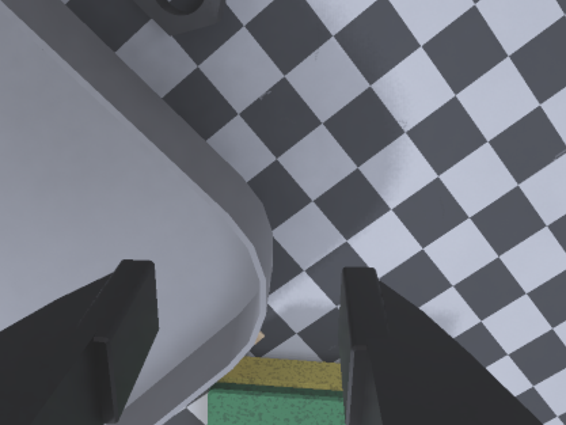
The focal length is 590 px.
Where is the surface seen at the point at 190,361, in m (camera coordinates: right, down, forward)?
(-0.037, 0.059, 0.233)

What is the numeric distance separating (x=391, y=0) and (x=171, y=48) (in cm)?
7.3

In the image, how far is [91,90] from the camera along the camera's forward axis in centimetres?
16.7

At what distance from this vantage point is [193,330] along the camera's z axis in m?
0.236

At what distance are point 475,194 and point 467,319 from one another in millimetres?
54

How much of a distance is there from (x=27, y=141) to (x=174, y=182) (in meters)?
0.052

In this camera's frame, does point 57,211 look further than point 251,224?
Yes

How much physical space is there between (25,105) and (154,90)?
44 mm

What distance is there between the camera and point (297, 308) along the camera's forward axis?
23.4 cm

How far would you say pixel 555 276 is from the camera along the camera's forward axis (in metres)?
0.223

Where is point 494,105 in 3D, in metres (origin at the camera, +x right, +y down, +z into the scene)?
(0.072, -0.037, 0.199)

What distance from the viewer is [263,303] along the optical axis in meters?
0.191

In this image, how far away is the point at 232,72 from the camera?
0.654 ft

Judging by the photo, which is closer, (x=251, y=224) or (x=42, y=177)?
(x=251, y=224)

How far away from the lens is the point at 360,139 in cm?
20.6

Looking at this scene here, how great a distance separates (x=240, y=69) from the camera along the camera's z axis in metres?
0.199
